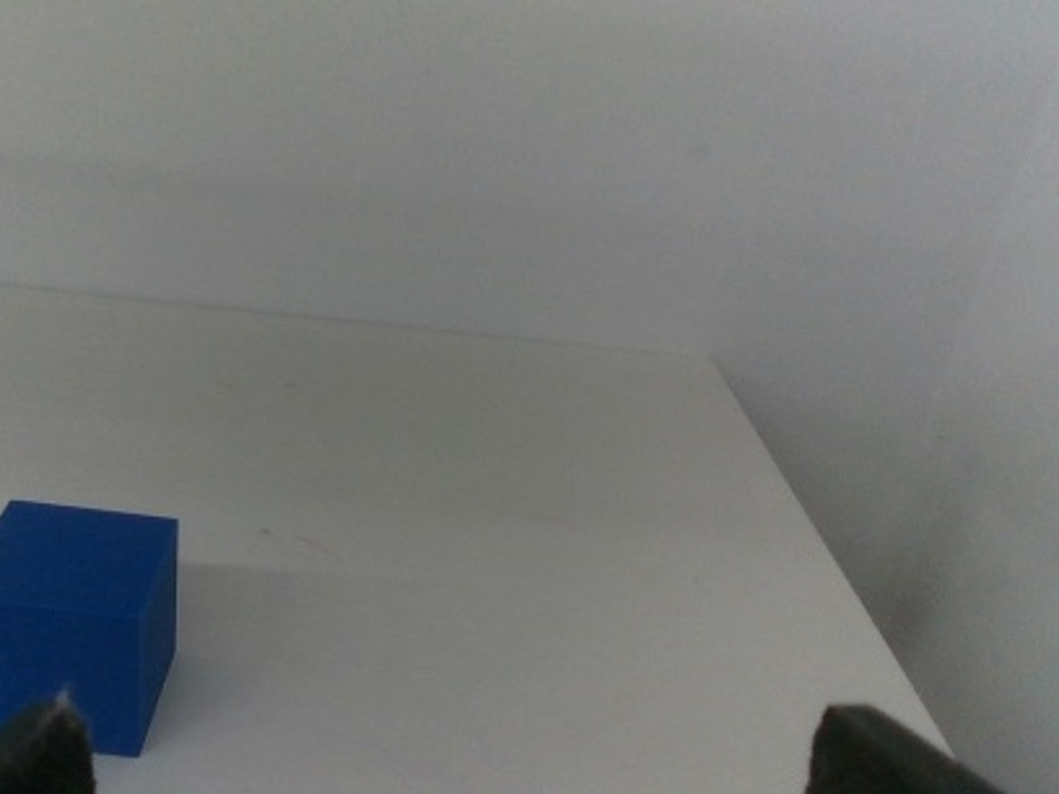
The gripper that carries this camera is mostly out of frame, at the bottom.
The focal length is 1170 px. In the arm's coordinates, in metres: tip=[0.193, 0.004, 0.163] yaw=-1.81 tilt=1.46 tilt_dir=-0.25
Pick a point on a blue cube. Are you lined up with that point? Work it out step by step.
Blue cube: pixel (63, 624)
Where the gripper would land if it went straight down: below the image
Offset right in the image ≈ -0.085 m
Offset up in the image ≈ 0.171 m
Image right, in the arm's axes = (cos(yaw), sin(yaw)) = (cos(-1.81), sin(-1.81)) = (-0.237, -0.972)
Image up, in the arm's axes = (-sin(yaw), cos(yaw)) = (0.972, -0.237)
Move = offset right × image right + offset up × image up = -0.085 × (-0.237, -0.972) + 0.171 × (0.972, -0.237) = (0.186, 0.042) m
Goal = tip + move = (0.193, 0.004) + (0.186, 0.042) = (0.379, 0.046) m
Distance to move = √(0.186² + 0.042²) = 0.191 m
Lined up (within 0.02 m)? 0.191 ≥ 0.02, so no
